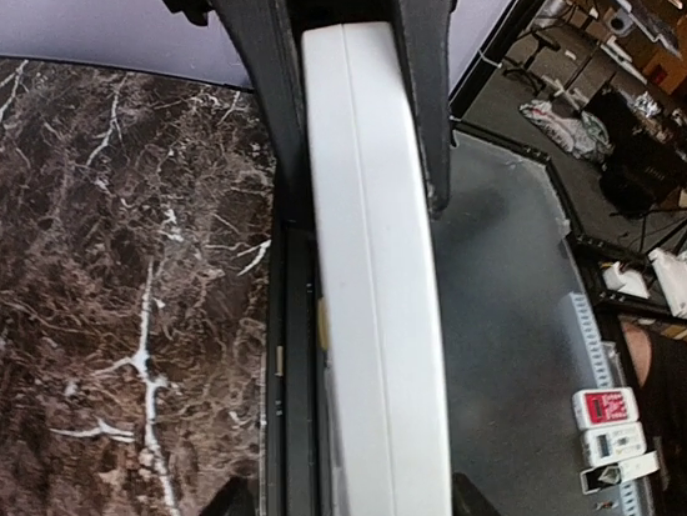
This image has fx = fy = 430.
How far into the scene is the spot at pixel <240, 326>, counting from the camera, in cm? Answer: 38.6 centimetres
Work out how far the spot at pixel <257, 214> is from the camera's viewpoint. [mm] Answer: 468 millimetres
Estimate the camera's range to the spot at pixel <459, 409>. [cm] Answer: 41.6 centimetres
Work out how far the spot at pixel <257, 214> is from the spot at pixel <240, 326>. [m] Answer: 0.139 metres
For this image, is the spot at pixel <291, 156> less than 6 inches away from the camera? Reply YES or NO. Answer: YES
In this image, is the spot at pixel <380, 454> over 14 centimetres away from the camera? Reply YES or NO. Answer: NO
